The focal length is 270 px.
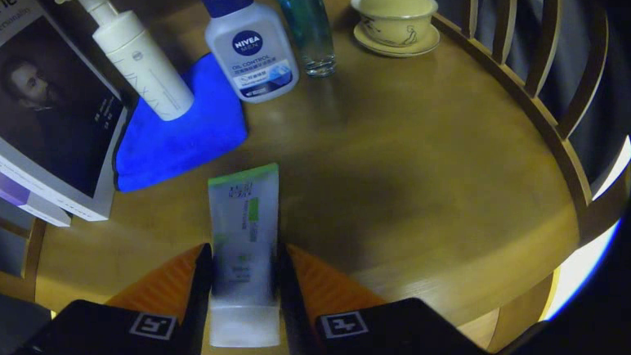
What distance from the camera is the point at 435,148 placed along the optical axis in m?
0.187

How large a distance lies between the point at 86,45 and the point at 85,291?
11.99 inches

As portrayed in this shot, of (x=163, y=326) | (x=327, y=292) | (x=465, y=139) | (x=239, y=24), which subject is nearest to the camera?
(x=163, y=326)

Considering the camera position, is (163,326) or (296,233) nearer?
(163,326)

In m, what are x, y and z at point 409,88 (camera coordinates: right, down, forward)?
(0.088, -0.085, 0.218)

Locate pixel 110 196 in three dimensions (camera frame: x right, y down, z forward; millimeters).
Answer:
(-190, 28, 200)

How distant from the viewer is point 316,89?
23.5 cm

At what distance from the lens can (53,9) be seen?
0.114 meters

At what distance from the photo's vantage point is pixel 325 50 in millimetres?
218

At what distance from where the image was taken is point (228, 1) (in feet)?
0.457

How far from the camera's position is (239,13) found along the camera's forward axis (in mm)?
150

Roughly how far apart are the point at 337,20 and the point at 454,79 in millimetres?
163

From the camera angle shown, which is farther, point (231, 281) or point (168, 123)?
point (168, 123)

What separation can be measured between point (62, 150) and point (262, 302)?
205 millimetres

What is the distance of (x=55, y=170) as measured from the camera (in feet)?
0.451

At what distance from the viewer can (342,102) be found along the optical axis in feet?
0.730

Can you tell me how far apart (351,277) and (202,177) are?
0.146 meters
